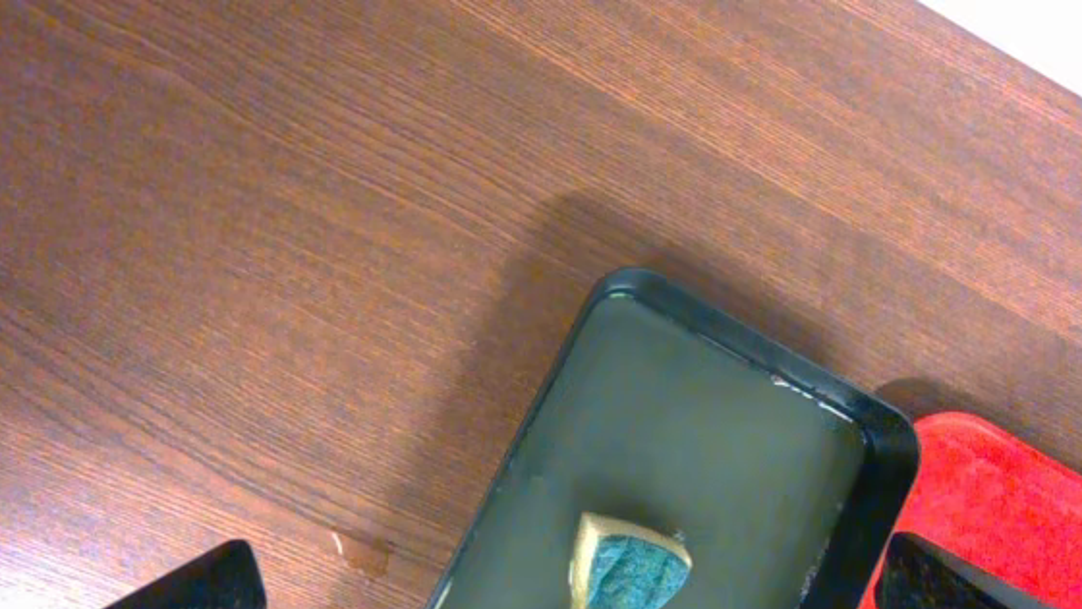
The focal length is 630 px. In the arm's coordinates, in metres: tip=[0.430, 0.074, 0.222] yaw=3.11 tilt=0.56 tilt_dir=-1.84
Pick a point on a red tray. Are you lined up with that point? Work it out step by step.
Red tray: pixel (1001, 505)
Spot straight below the gripper: (509, 457)
Offset right in the picture ≈ 0.286 m
Offset up in the picture ≈ -0.031 m
Picture right, in the arm's axes = (cos(yaw), sin(yaw)) = (cos(3.11), sin(3.11)) = (-1.000, 0.032)
Picture up, in the arm's axes = (-sin(yaw), cos(yaw)) = (-0.032, -1.000)
Move = offset right × picture right + offset up × picture up = 0.286 × (-1.000, 0.032) + (-0.031) × (-0.032, -1.000) = (-0.285, 0.040) m
New position = tip + move = (0.430, 0.074) + (-0.285, 0.040) = (0.145, 0.114) m
Distance to move = √((-0.285)² + 0.040²) = 0.288 m
Lined up (within 0.02 m)? 0.288 ≥ 0.02, so no
